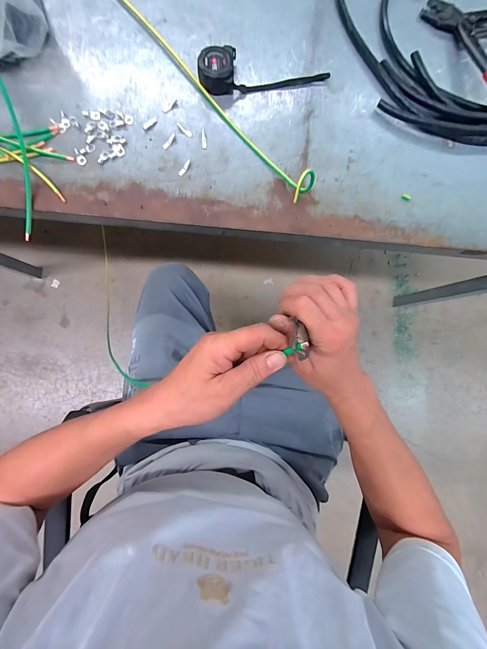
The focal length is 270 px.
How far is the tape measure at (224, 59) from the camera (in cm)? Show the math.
Edges: (199, 81), (330, 73)
Real span ≈ 22.0 cm
Apparent span = √((330 - 199)² + (81 - 73)²) = 131 px
Distance = focal length · real span / apparent span = 270 · 22.0 / 131 = 45.3 cm
